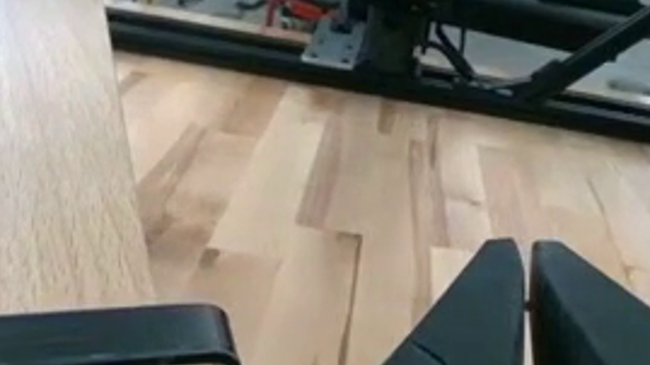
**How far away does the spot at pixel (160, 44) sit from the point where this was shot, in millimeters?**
It's roughly 739 millimeters from the lens.

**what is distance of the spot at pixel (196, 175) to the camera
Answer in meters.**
Approximately 0.524 meters.

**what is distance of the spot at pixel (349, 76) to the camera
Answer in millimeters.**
718 millimeters from the camera.

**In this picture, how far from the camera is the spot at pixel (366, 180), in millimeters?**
551 millimeters from the camera.

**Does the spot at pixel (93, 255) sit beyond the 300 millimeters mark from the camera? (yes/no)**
no

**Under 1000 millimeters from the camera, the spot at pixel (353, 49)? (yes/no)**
yes

